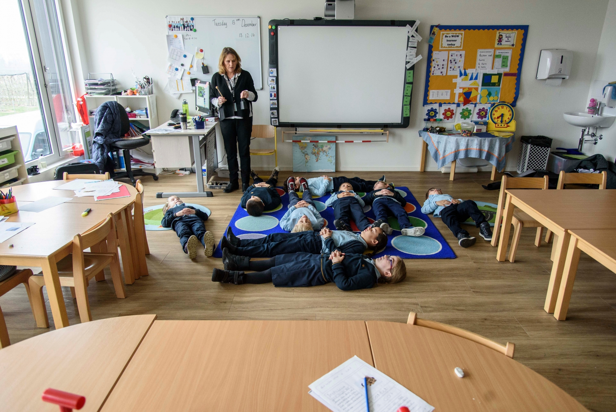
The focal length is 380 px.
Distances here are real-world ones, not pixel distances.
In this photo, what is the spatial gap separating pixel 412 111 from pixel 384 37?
107cm

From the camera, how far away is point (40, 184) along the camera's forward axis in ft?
9.02

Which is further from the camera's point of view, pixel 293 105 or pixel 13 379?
pixel 293 105

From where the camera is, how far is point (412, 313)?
1.26m

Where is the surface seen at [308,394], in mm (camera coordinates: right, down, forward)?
(0, 502, 1007)

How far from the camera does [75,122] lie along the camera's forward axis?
17.3 ft

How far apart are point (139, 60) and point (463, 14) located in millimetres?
4377

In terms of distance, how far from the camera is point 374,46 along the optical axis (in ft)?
16.4

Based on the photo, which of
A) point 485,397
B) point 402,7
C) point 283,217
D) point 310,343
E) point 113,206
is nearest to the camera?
point 485,397

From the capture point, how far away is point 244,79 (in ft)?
14.6

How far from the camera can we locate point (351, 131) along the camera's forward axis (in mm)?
5387

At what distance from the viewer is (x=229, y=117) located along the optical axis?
452cm

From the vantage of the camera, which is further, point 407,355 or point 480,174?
point 480,174

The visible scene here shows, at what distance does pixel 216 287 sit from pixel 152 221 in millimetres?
1405

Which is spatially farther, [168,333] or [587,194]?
[587,194]

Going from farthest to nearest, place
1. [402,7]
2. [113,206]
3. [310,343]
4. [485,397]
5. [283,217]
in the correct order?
[402,7] → [283,217] → [113,206] → [310,343] → [485,397]

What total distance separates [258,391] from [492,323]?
1753mm

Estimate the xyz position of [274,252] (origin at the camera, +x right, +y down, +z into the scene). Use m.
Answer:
(-0.26, 0.36, 2.93)

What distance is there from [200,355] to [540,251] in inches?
120

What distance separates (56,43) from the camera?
484 cm

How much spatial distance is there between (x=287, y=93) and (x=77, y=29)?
283 cm

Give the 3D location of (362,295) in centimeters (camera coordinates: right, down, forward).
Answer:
(37, 60, 253)

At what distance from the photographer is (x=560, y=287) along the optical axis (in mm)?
2258
